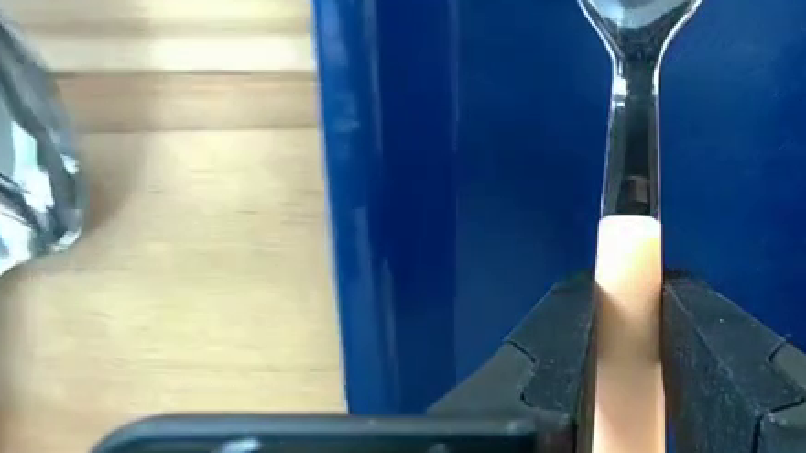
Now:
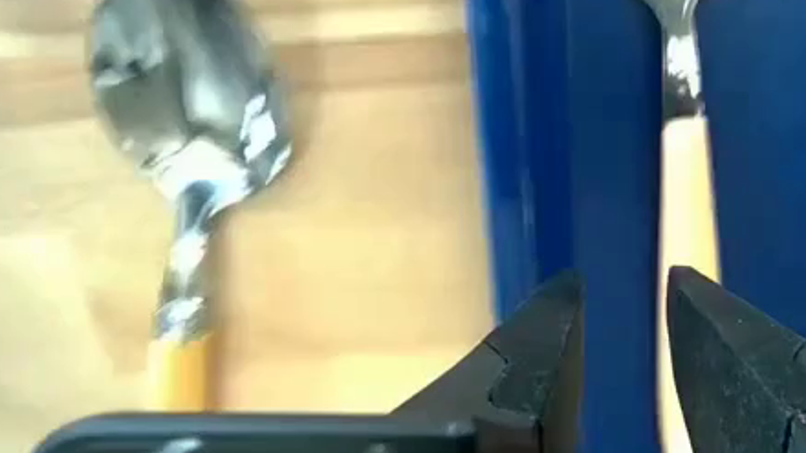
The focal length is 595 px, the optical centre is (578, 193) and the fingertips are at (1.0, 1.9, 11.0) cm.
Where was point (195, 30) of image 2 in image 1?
out of view
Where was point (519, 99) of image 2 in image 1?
[378, 158]
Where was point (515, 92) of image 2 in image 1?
[376, 148]
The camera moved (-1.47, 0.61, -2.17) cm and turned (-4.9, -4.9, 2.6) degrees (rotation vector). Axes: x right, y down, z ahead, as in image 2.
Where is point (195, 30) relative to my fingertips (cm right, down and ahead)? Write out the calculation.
In image 1: out of view, so can't triangulate
Depth by eye ≈ 12.9 cm
Right of the camera = (x − centre x) × depth / focal length = (195 − 578) × 12.9 / 595 = -8.3 cm
Down from the camera = (y − centre y) × depth / focal length = (30 − 193) × 12.9 / 595 = -3.5 cm
Offset = (right, down, depth) − fingertips = (-8.3, -3.5, 12.9) − (1.0, 1.9, 11.0) = (-9.3, -5.4, 1.9) cm
Is that point where the fingertips would close? no
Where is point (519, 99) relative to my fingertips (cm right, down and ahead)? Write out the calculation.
In image 1: (378, 158)
Lens distortion: small
With the camera's turn undone = (378, 158) rotated by (4.9, 4.9, -2.6) degrees = (429, 116)
Shift in x = 429 − 519 = -90 px
Pixels from centre = 429 − 578 = -149 px
Depth = (focal length × move right − pixels from centre × move ahead) / shift = (595 × (-1.47) − (-149) × (-2.17)) / (-90) = (-874.65 − 323.33) / (-90) = -1197.98 / (-90) = 13.3 cm
Right of the camera = (x − centre x) × depth / focal length = (519 − 578) × 13.3 / 595 = -1.3 cm
Down from the camera = (y − centre y) × depth / focal length = (99 − 193) × 13.3 / 595 = -2.1 cm
Offset = (right, down, depth) − fingertips = (-1.3, -2.1, 13.3) − (1.0, 1.9, 11.0) = (-2.3, -4.0, 2.3) cm
Is that point where the fingertips would close? no
